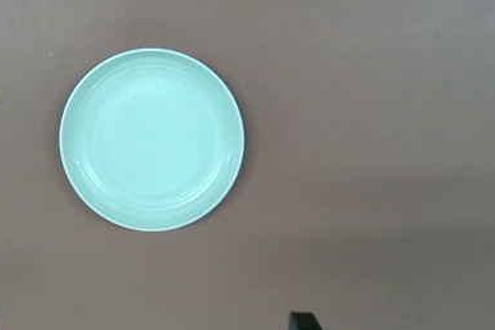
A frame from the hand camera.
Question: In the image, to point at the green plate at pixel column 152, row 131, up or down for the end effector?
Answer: up

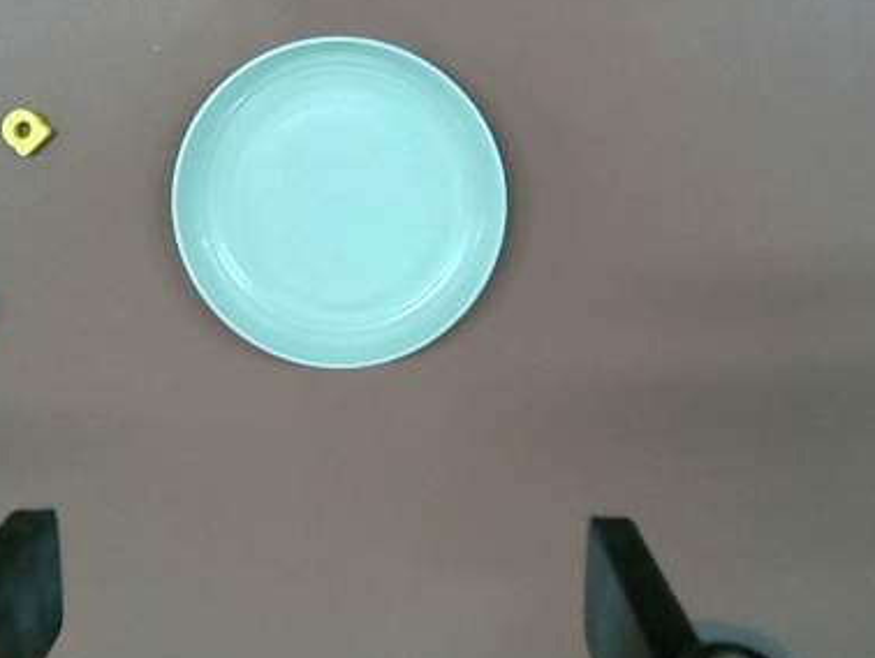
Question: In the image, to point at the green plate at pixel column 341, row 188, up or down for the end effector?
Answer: up

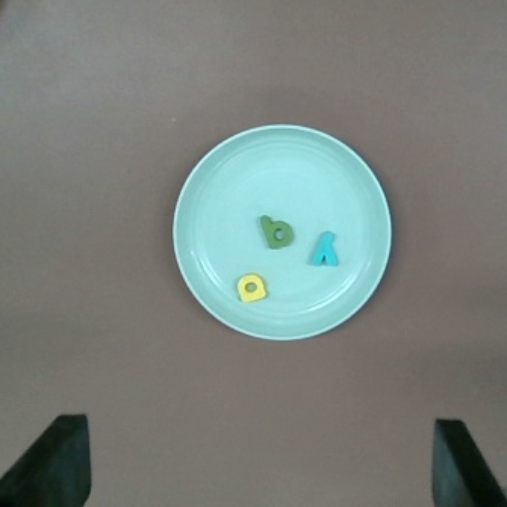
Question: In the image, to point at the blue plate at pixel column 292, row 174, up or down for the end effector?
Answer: up

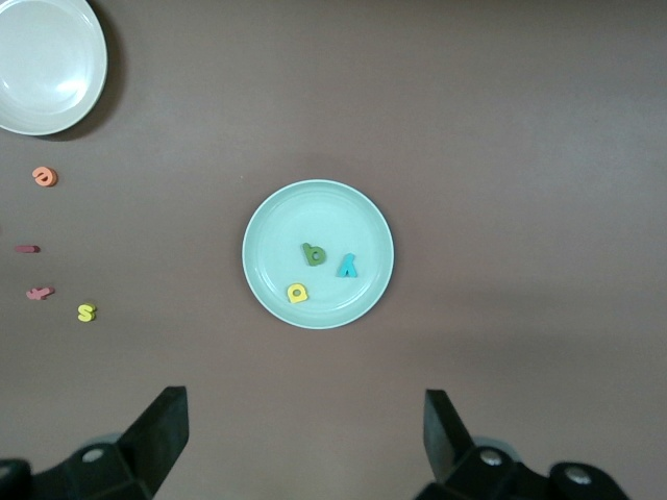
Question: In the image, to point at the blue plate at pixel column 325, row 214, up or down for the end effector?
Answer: up

